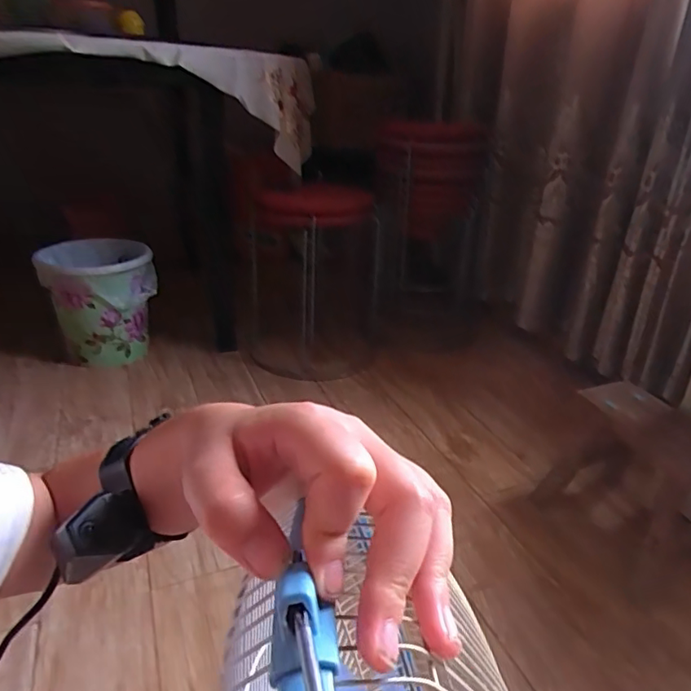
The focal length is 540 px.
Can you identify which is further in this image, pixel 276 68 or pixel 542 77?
pixel 542 77

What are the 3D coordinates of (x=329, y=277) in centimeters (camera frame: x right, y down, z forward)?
(-6.6, -28.4, 224.6)

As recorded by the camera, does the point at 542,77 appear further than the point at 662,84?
Yes

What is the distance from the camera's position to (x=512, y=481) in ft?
3.453

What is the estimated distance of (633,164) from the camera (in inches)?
45.43

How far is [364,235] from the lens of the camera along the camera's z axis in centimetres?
208.7

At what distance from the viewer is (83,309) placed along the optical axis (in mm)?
1293

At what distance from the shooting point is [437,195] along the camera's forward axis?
1411 mm

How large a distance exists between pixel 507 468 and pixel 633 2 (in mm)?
1070

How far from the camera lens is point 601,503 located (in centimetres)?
98.6

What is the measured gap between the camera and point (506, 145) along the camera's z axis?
1517mm

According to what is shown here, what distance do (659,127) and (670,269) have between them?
0.292 m

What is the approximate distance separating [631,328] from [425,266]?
0.552 m

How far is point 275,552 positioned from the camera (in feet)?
0.584

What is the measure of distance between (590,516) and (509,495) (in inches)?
5.66

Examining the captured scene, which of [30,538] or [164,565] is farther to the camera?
[164,565]

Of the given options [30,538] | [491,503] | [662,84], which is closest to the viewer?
[30,538]

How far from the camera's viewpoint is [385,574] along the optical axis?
167 mm

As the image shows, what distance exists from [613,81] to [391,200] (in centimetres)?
58.0

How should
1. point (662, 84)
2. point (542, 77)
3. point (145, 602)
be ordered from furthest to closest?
point (542, 77) → point (662, 84) → point (145, 602)

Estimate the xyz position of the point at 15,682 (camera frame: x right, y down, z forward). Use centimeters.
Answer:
(-41.0, 41.8, 66.8)

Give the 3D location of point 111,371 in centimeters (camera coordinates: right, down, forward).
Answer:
(-60.8, 6.7, 139.6)

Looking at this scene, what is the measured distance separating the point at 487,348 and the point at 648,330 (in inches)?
16.81
